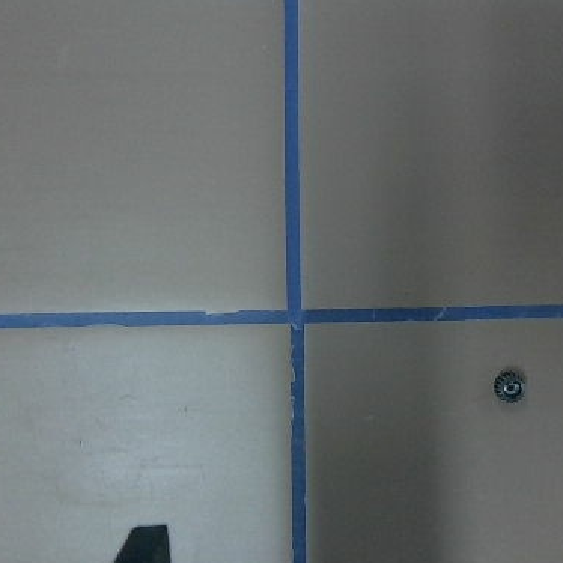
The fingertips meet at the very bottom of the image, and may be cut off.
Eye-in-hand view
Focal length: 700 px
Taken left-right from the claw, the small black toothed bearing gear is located 117 mm right.
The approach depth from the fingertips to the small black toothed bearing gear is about 336 mm.
